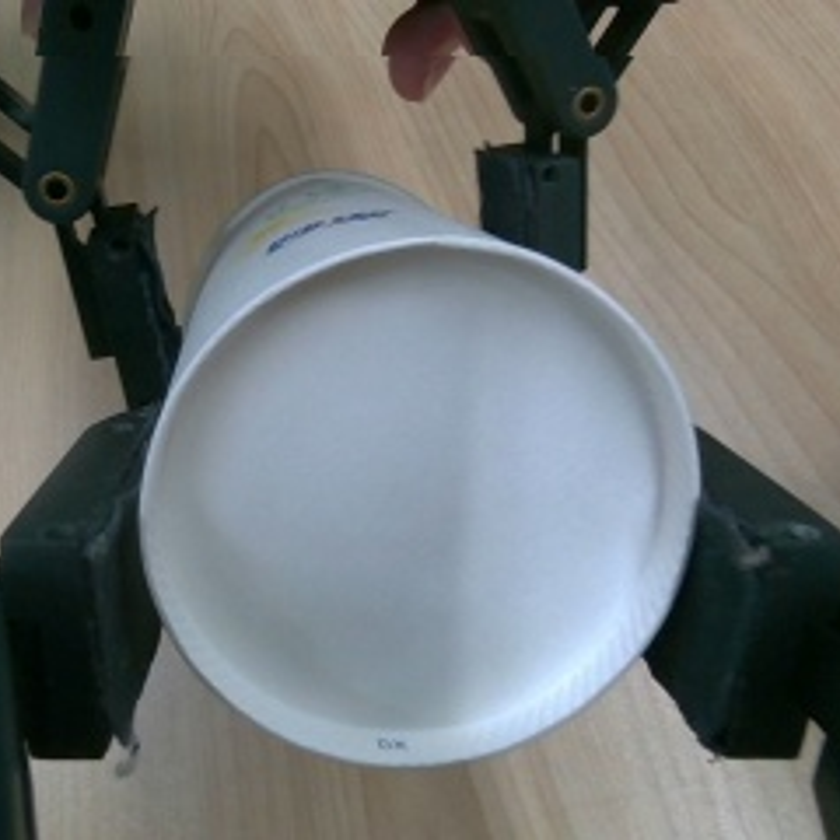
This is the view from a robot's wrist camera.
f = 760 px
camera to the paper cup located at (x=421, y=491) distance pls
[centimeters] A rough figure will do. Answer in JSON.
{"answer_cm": 7}

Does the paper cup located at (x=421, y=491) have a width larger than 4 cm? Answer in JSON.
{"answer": true}

